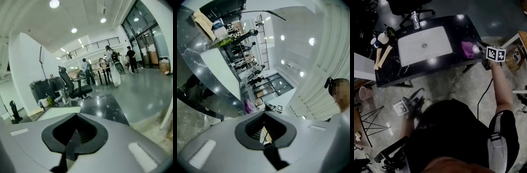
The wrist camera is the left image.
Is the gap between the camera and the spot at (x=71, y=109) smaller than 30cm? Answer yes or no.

No.

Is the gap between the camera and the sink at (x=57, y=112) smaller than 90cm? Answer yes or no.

Yes.

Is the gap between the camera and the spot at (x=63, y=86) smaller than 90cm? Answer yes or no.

No.

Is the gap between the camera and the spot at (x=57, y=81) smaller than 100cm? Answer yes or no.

No.

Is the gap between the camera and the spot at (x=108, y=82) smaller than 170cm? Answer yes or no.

No.

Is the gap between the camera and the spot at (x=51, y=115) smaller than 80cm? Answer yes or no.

Yes.

